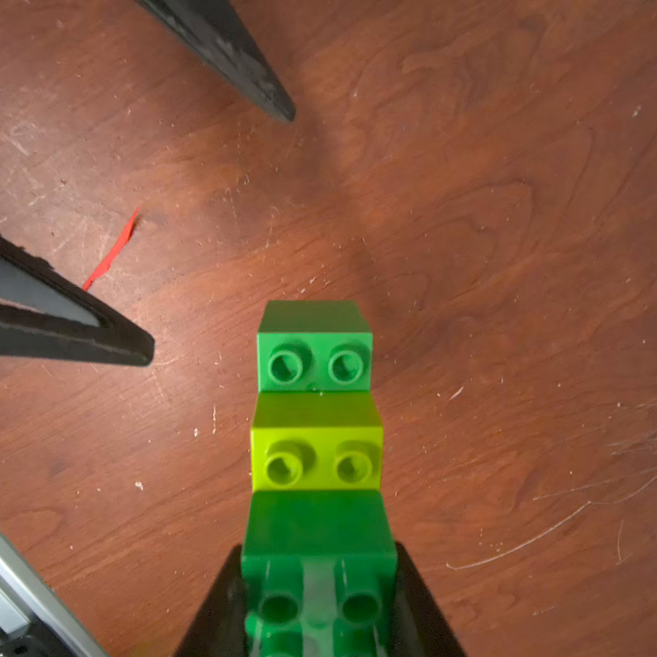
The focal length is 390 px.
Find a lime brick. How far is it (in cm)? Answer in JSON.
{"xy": [317, 431], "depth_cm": 9.4}
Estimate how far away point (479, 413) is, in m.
0.268
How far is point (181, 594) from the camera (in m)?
0.305
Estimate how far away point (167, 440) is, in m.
0.262
